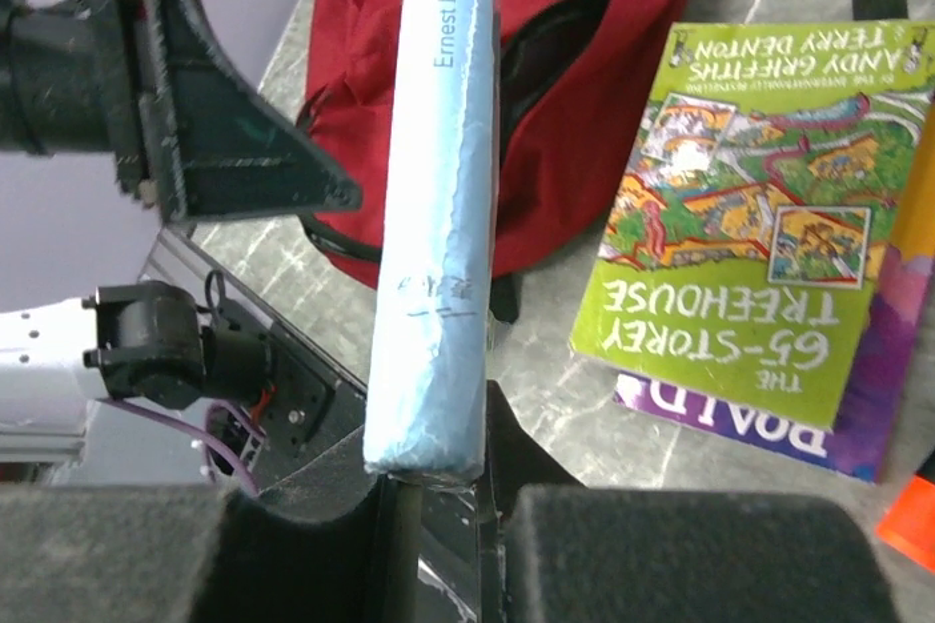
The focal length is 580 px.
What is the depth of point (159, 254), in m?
0.708
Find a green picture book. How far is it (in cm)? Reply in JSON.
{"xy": [731, 289], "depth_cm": 28.7}
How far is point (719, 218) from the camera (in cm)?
29.6
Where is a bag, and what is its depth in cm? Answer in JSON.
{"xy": [582, 45], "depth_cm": 32.5}
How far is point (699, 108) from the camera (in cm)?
31.4
